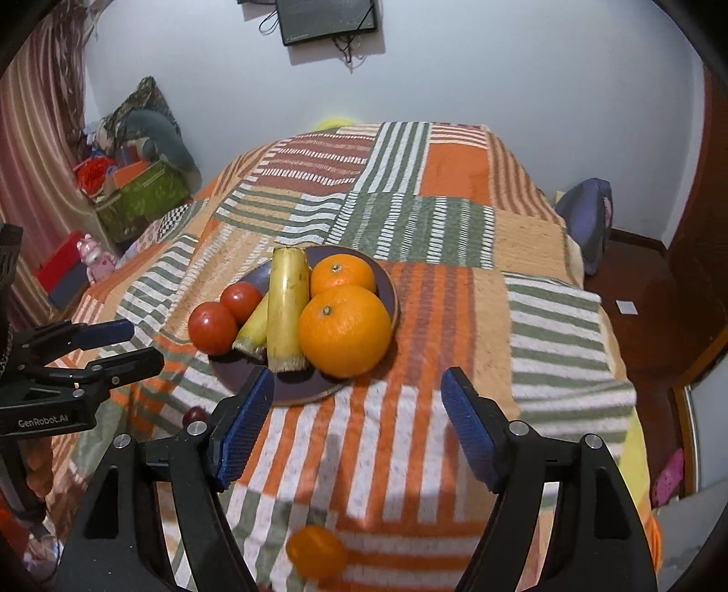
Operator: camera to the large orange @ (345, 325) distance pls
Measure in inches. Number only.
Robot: 7.0
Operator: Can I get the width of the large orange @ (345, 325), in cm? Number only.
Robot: 6.4
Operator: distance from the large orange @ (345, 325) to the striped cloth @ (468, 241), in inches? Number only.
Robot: 9.7
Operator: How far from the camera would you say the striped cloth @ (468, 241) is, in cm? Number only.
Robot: 34.4
